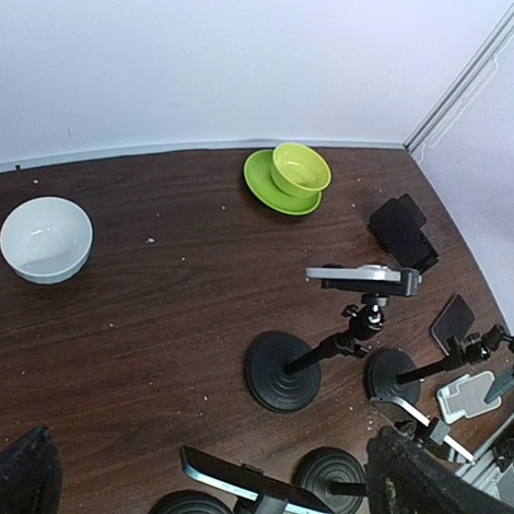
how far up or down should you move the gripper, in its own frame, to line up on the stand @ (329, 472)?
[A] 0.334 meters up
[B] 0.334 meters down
B
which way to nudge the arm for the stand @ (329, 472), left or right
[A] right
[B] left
A
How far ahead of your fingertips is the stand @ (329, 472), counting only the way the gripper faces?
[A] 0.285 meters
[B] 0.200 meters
B
